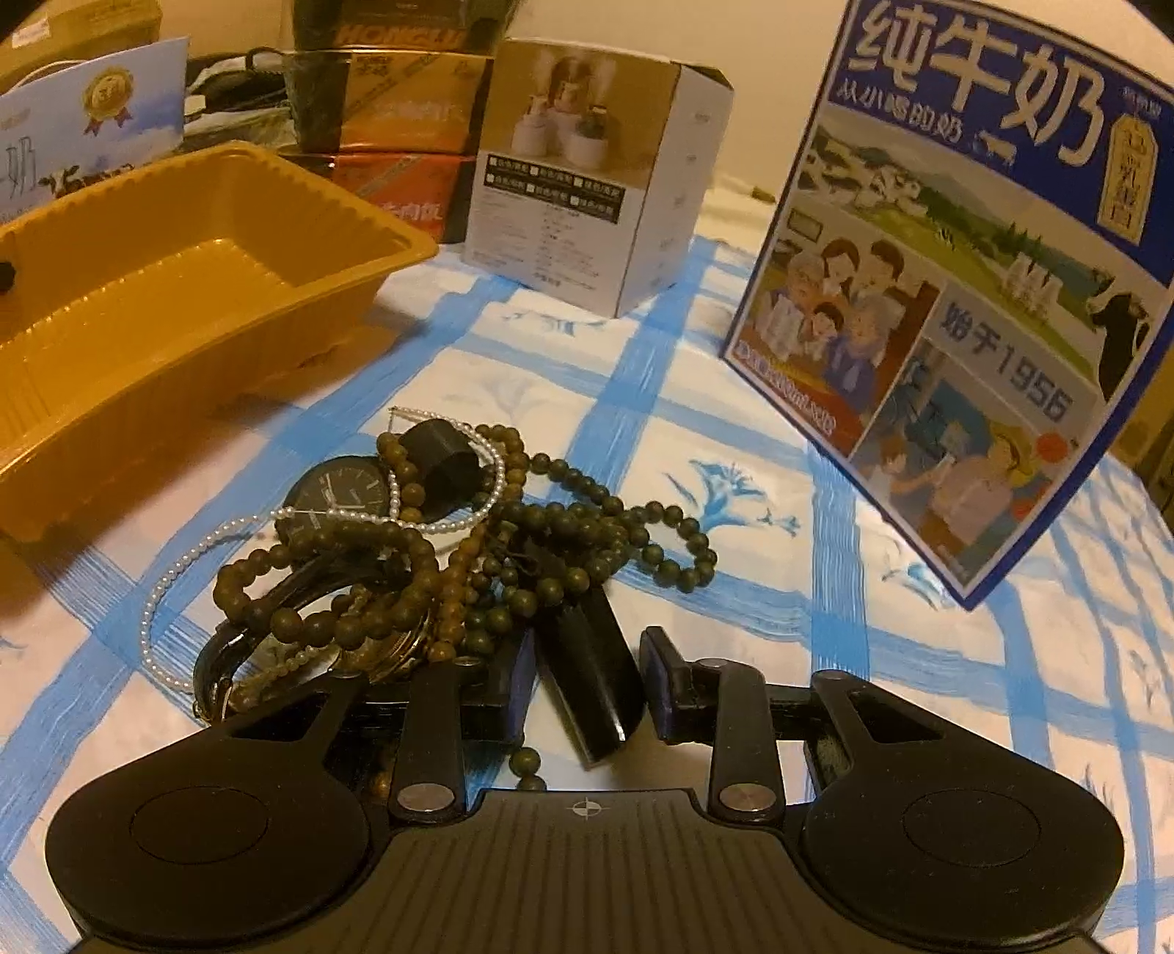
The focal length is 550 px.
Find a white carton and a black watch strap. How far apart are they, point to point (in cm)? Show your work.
White carton: at (588, 177), depth ≈ 30.3 cm
Black watch strap: at (588, 661), depth ≈ 14.6 cm
Offset across the image ≈ 25.2 cm
Depth offset = 30.3 - 14.6 = 15.7 cm
Straight-line distance = √(offset across the image² + depth offset²) = √(25.2² + 15.7²) = 29.7 cm
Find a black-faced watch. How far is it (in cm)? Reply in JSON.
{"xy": [342, 489], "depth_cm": 17.9}
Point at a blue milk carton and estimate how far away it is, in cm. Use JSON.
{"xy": [991, 257], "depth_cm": 17.9}
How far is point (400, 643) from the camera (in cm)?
12.0
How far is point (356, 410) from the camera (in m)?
0.233
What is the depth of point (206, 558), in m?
0.159
